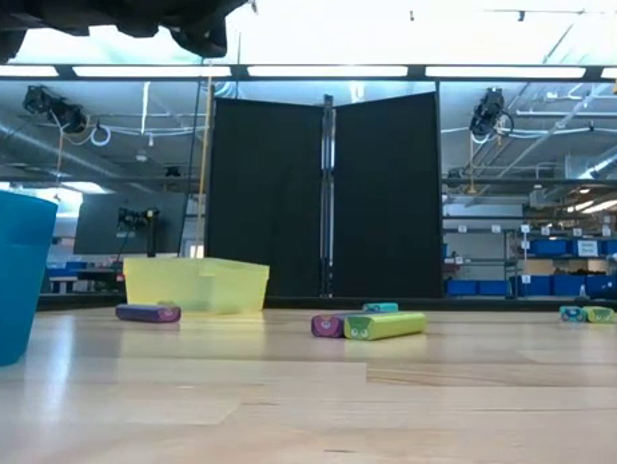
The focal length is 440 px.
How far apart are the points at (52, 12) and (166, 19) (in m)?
0.059
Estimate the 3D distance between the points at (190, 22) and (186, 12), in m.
0.006
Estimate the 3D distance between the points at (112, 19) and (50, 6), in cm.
3.0
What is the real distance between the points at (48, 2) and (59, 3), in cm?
0.6
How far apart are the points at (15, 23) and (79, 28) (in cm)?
3.2
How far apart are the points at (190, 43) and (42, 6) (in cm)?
8.5
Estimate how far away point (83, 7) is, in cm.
22.8
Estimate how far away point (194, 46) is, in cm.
30.2
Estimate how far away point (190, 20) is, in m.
0.261
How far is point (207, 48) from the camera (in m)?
0.309
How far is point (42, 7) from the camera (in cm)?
23.9
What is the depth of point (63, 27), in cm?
26.0
